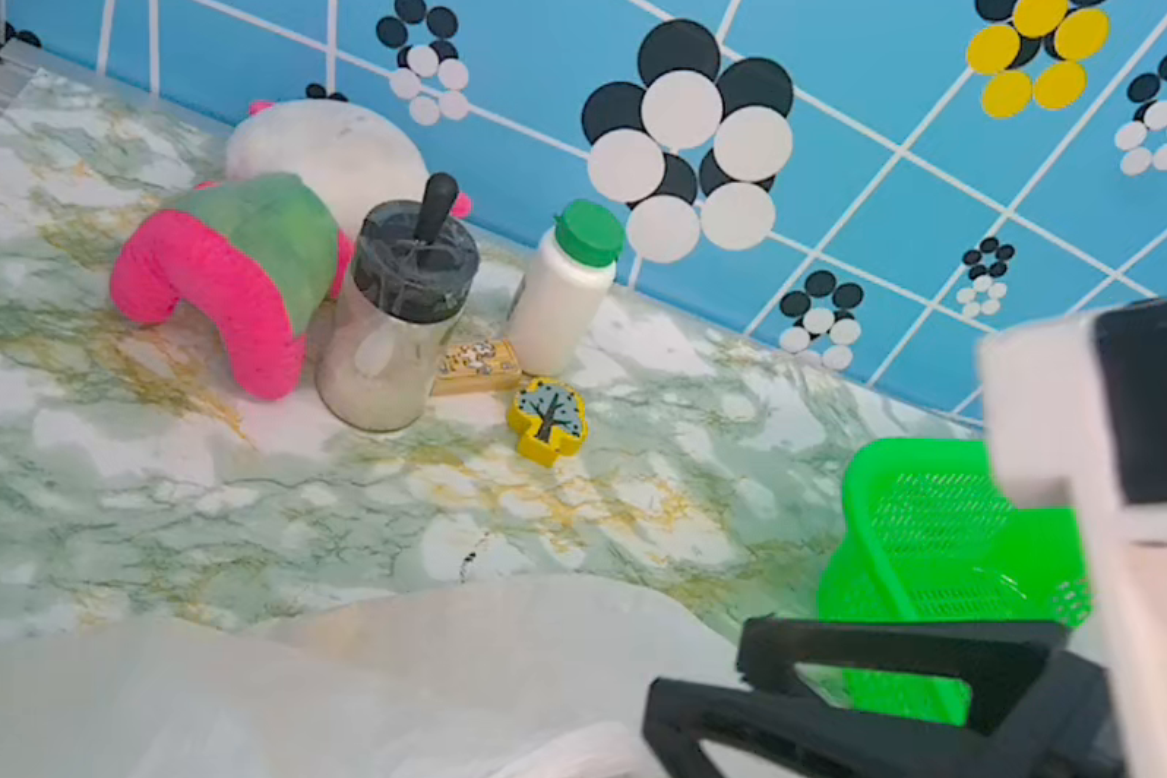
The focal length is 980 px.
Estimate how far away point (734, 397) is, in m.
0.726
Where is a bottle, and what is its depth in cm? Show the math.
Position in the image: (566, 282)
Edges: (524, 368), (604, 207)
Span in the image = √((604 - 524)² + (368 - 207)²) = 180 px
Real span ≈ 10.9 cm
Distance = focal length × real span / span in the image = 980 × 10.9 / 180 = 59.3 cm
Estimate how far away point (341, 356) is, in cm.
52.9
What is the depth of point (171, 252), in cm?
49.8
